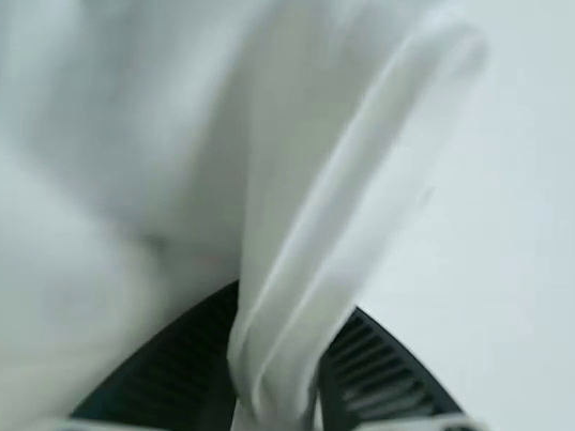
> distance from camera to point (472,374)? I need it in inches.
6.0 inches.
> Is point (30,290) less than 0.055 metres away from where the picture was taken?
No.
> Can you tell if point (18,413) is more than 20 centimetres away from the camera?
No.
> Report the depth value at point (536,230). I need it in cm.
17.0 centimetres.
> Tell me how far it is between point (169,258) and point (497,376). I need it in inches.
4.4 inches.
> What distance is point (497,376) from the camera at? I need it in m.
0.156 metres.
